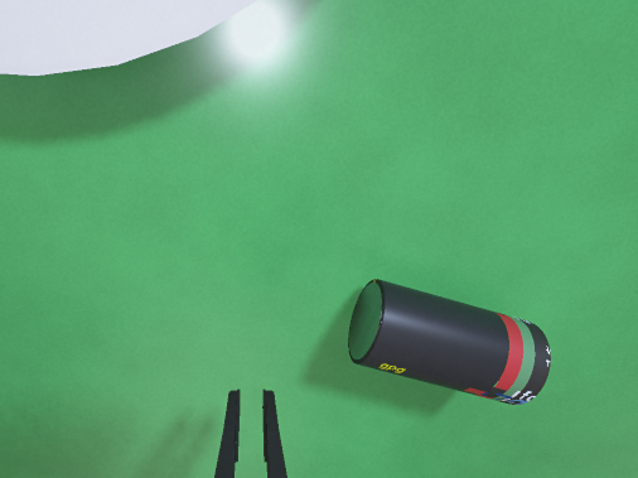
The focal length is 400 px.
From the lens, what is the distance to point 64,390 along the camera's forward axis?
0.448 feet

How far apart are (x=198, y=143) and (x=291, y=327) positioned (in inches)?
2.61

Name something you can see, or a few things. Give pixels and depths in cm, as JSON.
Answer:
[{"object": "battery", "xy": [448, 343], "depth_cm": 11.2}]

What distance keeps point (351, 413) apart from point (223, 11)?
5.27 inches

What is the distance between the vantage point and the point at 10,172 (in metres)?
0.109

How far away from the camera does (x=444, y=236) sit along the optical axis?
5.06 inches

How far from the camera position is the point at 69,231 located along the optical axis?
117mm

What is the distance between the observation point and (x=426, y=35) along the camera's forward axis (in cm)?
10.9

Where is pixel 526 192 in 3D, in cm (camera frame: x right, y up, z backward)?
(5.8, 1.3, -12.6)

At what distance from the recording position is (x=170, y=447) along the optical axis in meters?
0.150

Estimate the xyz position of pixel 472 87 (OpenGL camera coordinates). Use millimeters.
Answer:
(39, 39, -115)

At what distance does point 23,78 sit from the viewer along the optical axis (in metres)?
0.102

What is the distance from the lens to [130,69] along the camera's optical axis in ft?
0.341
